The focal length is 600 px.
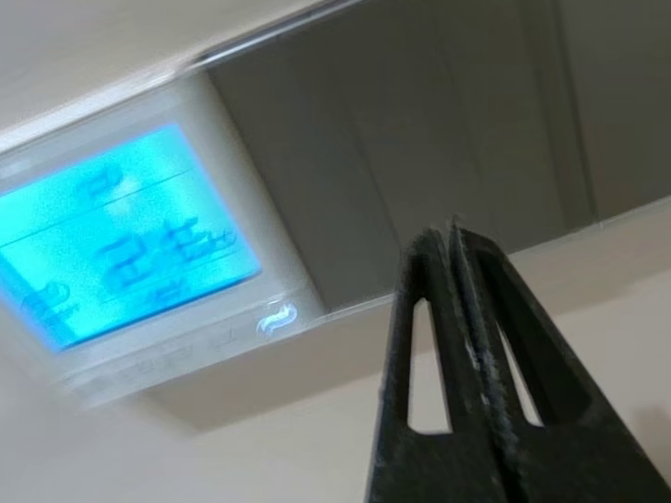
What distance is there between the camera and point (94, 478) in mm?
238

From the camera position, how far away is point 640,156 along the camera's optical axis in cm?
16.4

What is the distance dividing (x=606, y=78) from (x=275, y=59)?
3.35 inches

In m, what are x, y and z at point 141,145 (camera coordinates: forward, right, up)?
(0.152, -0.048, 0.026)

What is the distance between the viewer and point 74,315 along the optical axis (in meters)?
0.177

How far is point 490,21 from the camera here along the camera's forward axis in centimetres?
14.3

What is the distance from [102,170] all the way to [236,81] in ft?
0.135

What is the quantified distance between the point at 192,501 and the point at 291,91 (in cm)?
18.3

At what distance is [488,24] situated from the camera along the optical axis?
144 mm

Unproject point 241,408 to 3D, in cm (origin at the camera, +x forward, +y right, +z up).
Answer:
(22.3, -3.5, -5.9)

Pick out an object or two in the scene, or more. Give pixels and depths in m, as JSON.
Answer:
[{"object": "panel", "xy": [103, 251], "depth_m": 0.167}]

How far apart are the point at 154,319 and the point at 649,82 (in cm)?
15.3

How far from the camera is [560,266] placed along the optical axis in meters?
0.200

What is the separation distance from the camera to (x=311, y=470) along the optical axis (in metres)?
0.243

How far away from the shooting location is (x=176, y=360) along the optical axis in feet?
0.614

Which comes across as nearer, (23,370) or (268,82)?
(268,82)
